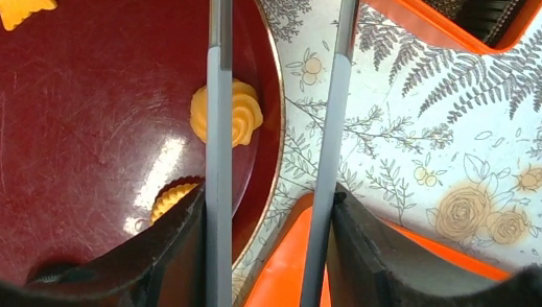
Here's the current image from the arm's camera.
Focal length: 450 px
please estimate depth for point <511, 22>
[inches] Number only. 9.0
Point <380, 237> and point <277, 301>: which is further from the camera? point <277, 301>
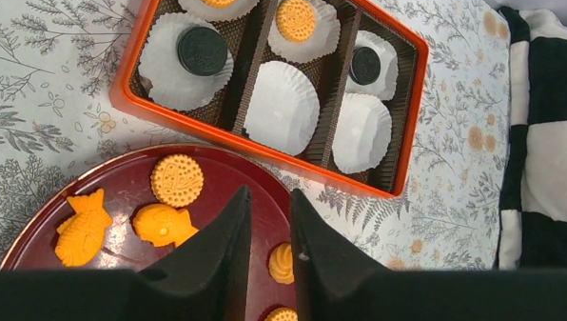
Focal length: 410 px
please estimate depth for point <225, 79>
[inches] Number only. 15.1
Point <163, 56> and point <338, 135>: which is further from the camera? point <338, 135>
